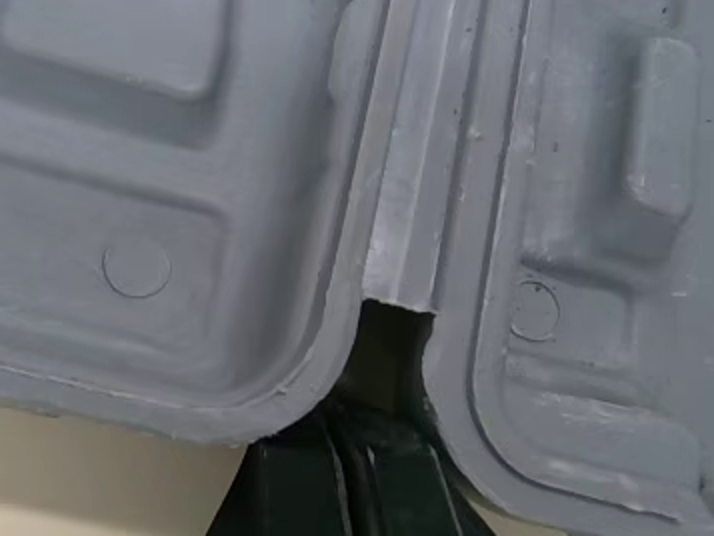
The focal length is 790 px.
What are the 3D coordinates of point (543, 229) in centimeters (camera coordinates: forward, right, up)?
(11.2, 2.5, 0.5)

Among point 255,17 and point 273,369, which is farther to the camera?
point 255,17

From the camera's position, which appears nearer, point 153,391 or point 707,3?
point 153,391

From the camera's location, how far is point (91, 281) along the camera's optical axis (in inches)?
3.59

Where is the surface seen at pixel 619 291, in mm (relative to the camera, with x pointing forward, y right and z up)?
(116, 37, -4)

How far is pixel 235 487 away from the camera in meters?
0.071

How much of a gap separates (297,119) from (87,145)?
2.7cm

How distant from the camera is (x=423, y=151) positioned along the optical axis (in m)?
0.086

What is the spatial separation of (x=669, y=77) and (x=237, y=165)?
62 millimetres

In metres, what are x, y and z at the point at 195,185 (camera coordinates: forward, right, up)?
(0.100, -0.021, 0.011)

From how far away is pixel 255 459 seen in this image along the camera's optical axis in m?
0.072

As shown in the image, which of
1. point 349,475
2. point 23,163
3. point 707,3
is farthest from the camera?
point 707,3

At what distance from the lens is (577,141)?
0.116m

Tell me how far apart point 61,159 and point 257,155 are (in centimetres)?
2.5

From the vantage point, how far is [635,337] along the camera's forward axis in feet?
0.380

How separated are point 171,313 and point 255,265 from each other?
0.46 inches

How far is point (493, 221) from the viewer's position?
3.40 inches

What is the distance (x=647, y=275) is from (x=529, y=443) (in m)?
0.045

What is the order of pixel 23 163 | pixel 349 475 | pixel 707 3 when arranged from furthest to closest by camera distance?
pixel 707 3 → pixel 23 163 → pixel 349 475

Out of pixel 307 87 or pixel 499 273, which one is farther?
pixel 307 87

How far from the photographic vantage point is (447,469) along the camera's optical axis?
79mm

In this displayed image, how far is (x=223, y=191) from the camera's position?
10.1 cm

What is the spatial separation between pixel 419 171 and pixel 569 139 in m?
0.039
